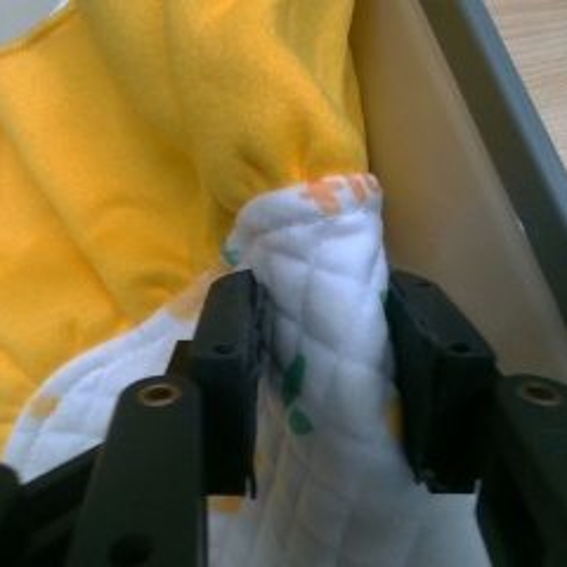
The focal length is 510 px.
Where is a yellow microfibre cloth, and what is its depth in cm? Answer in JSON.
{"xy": [171, 107], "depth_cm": 9.7}
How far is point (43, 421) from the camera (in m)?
0.129
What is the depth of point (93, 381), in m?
0.127
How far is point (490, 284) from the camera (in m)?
0.109
